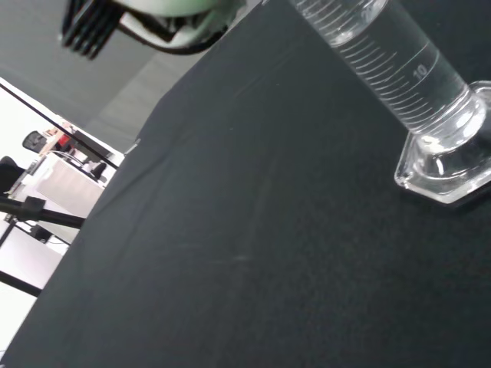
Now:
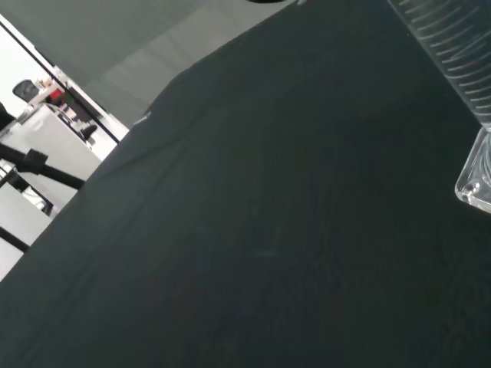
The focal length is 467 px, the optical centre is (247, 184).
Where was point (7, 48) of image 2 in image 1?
[9, 105]
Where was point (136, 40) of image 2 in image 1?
[125, 72]
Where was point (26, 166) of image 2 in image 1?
[25, 215]
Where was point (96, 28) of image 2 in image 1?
[85, 69]
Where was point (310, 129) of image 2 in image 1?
[278, 124]
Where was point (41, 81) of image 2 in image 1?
[47, 130]
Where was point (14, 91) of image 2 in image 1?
[23, 145]
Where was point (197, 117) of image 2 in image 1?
[179, 135]
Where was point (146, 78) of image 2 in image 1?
[143, 107]
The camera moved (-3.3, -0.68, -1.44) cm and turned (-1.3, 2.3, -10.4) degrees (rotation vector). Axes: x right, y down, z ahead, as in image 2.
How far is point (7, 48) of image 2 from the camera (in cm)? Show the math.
In image 1: (9, 105)
Lens distortion: small
Corrected for the turn = (9, 105) rotated by (1.3, -2.3, 10.4) degrees = (3, 48)
Parallax in x = 3 - 7 = -4 px, too small to triangulate
Depth by eye ≈ 581.8 cm
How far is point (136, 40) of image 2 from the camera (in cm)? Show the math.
In image 1: (125, 72)
Lens distortion: small
Corrected for the turn = (125, 72) rotated by (1.3, -2.3, 10.4) degrees = (128, 37)
Parallax in x = 128 - 136 = -8 px, too small to triangulate
Depth by eye ≈ 207.5 cm
